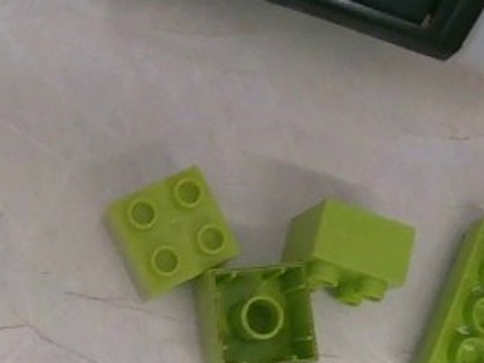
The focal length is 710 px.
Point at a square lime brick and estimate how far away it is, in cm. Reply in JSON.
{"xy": [171, 231], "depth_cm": 21.9}
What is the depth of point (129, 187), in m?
0.239
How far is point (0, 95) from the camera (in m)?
0.235
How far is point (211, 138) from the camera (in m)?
0.248
